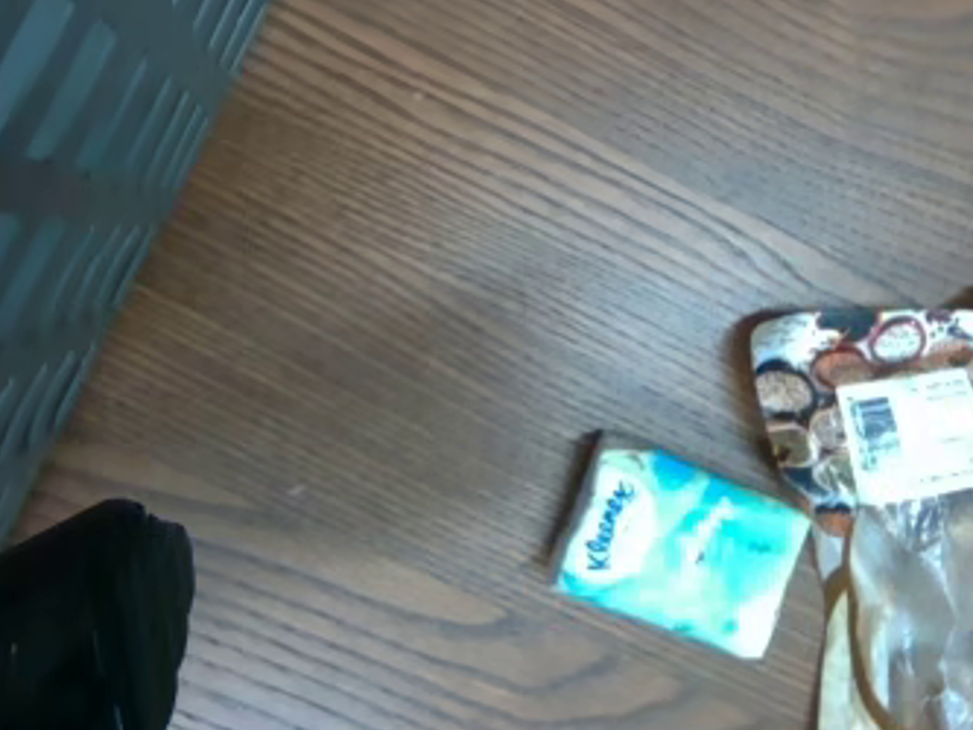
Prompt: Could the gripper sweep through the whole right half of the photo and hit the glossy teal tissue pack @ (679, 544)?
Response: yes

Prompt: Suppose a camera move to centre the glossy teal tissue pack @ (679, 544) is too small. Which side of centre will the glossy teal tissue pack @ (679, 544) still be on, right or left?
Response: right

